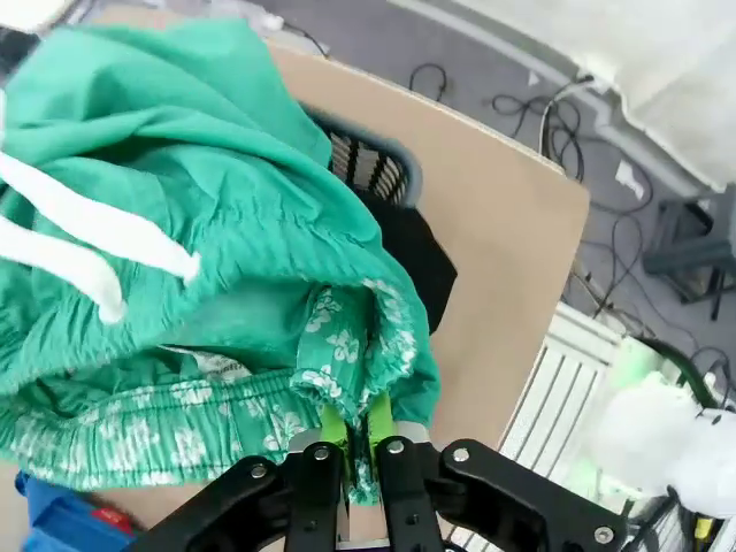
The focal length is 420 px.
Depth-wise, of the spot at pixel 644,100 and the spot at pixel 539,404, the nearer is the spot at pixel 539,404.
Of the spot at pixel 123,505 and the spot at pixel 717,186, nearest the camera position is the spot at pixel 123,505.
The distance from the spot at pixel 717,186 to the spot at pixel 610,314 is 74.6 cm.
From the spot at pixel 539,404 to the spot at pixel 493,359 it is 19.9 cm.
